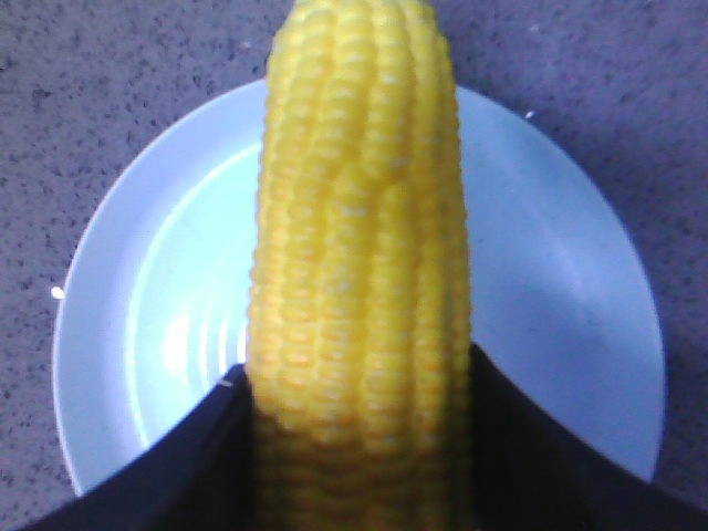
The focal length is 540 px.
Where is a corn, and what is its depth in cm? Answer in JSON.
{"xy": [357, 365], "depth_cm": 9.4}
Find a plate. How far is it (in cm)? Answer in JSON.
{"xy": [148, 334], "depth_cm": 19.1}
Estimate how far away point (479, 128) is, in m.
0.174
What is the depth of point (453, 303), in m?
0.104
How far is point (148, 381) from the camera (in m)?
0.190
